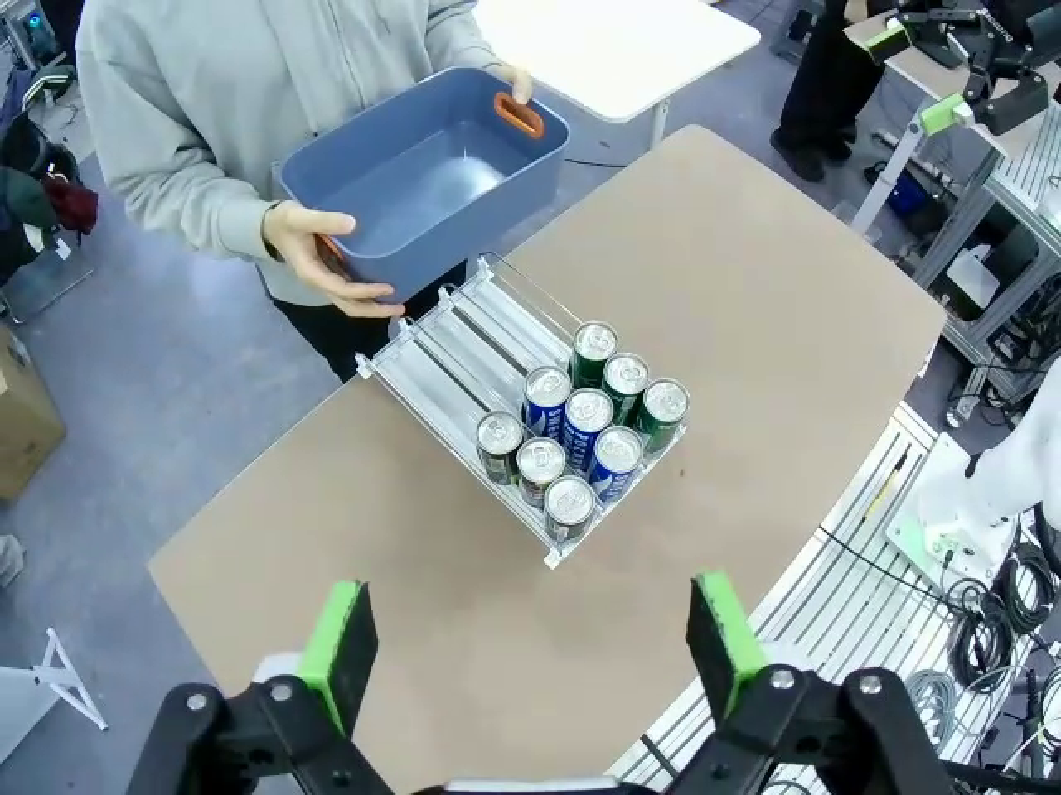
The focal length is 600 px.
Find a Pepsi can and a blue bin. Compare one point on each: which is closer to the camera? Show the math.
Pepsi can: pixel (617, 451), depth: about 61.2 cm
Blue bin: pixel (448, 164), depth: about 67.8 cm
Depths: 61.2 < 67.8
Closer: Pepsi can
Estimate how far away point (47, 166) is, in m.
1.633
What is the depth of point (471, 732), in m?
0.620
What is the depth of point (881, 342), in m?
0.835
